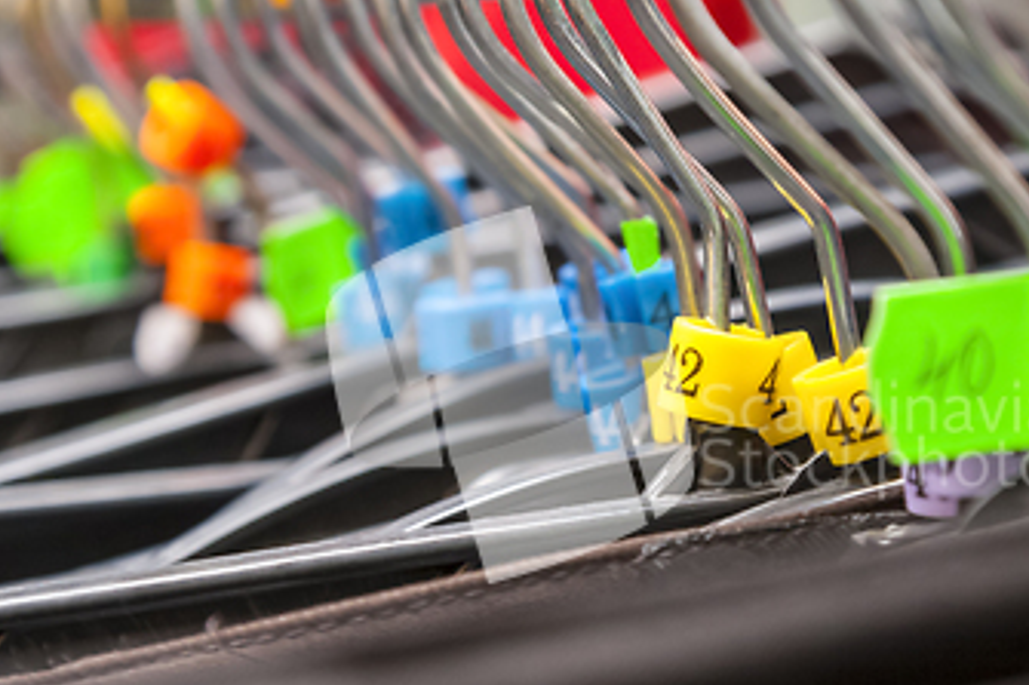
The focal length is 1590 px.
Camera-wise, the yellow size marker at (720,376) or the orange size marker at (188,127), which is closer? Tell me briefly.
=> The yellow size marker sits closer.
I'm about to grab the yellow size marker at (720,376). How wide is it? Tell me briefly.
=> I'd say 0.015 meters.
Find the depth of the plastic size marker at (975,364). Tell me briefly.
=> Approximately 0.189 meters.
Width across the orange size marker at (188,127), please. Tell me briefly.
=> I'd put it at 0.019 meters.
